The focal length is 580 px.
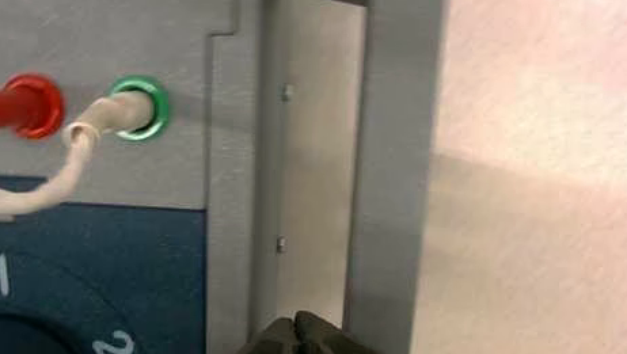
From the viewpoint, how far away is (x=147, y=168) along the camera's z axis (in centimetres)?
12.8

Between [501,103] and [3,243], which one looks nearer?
[3,243]

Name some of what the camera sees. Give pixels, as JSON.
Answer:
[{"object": "grey handle", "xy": [401, 153]}]

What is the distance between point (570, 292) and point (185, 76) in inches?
6.26

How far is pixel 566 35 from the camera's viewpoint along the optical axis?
0.647ft

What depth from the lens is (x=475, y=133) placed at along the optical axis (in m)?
0.20

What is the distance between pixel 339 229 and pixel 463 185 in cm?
4.5

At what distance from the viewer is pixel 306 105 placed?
0.20 meters

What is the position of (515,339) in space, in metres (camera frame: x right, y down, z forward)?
(0.074, 0.060, 0.214)

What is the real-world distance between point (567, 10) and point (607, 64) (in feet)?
0.07

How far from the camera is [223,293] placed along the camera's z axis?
0.13 metres

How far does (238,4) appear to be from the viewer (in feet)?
0.41

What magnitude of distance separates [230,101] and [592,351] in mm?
168

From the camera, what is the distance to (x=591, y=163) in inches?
8.00

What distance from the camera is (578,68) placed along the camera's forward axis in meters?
0.20

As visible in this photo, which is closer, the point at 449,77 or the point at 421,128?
the point at 421,128

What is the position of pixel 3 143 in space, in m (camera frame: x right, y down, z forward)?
(-0.071, -0.008, 0.128)
